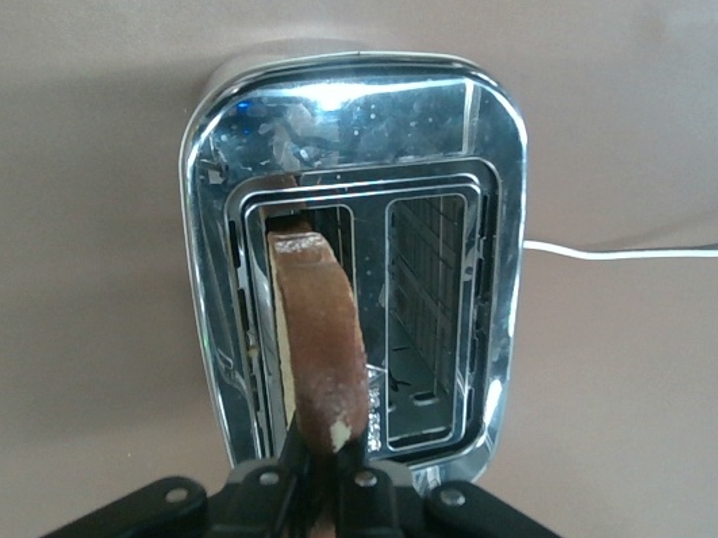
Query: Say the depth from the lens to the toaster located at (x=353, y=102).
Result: Estimated at 21 cm.
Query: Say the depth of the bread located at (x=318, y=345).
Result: Estimated at 14 cm.
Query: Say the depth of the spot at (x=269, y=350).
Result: Estimated at 24 cm.
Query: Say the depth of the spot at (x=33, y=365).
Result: Estimated at 41 cm.
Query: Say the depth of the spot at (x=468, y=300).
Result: Estimated at 26 cm.
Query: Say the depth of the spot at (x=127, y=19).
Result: Estimated at 33 cm.
